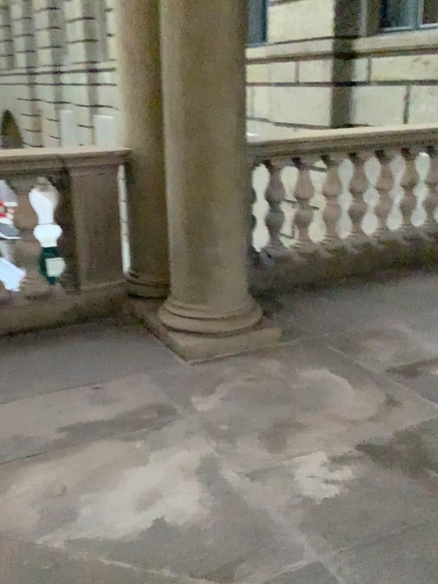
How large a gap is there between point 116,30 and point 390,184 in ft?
7.41

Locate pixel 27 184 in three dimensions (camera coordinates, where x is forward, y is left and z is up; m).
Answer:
(3.70, 1.05, 0.59)

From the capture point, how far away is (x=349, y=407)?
9.60ft

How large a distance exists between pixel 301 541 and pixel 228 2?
2.33m

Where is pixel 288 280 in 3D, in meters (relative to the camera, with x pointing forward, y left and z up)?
(4.56, -0.47, 0.08)

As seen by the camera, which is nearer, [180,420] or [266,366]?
[180,420]

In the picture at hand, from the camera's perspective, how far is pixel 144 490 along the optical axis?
7.72 feet

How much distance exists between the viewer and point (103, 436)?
8.91 ft

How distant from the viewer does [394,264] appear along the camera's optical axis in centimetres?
493

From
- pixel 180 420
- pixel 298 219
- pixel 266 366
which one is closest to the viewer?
pixel 180 420

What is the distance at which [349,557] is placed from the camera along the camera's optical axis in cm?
201

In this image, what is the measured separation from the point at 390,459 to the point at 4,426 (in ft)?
5.09

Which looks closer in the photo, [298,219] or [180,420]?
[180,420]

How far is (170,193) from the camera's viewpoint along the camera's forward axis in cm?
337

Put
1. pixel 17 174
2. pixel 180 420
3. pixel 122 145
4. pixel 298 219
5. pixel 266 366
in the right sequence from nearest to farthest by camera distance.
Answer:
pixel 180 420 < pixel 266 366 < pixel 17 174 < pixel 122 145 < pixel 298 219

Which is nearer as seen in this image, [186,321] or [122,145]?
[186,321]

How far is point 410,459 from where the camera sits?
2.52 metres

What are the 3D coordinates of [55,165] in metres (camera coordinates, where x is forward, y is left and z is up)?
(3.71, 0.90, 0.70)

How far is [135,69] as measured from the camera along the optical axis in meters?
3.71

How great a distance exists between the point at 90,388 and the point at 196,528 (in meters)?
1.15

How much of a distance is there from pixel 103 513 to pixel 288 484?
2.12 feet

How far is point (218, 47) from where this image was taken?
3136mm

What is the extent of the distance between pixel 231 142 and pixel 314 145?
1.30 m
